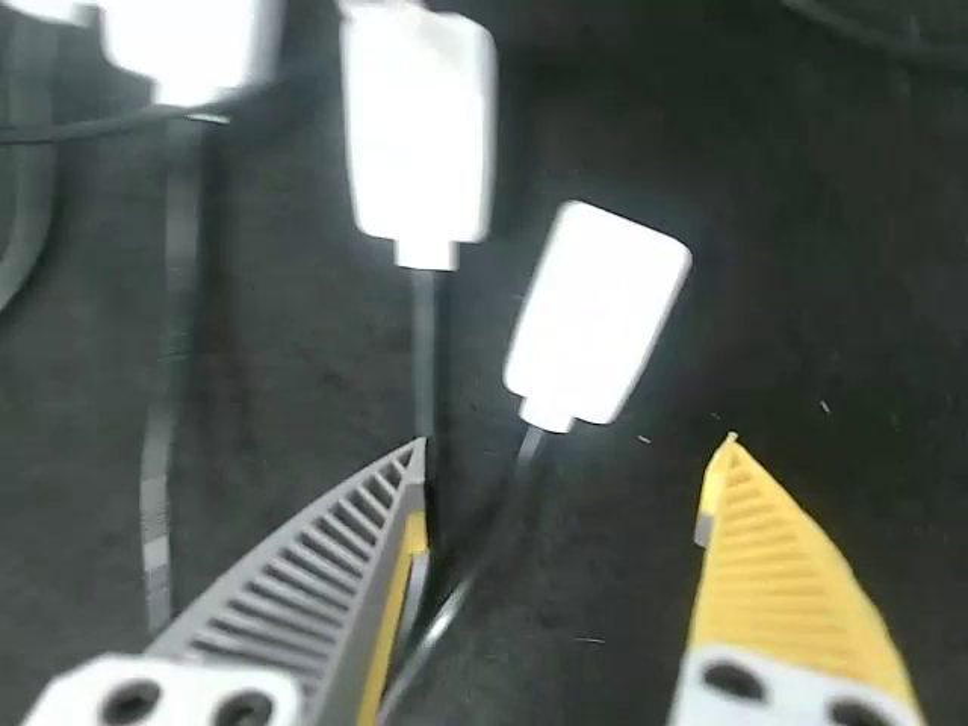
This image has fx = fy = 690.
A gripper closing on the white rectangular plastic block needs an opening of about 3.2 centimeters.
End to end, the white rectangular plastic block spans about 5.6 centimeters.
The white rectangular plastic block appears at a camera distance of 16.5 centimeters.
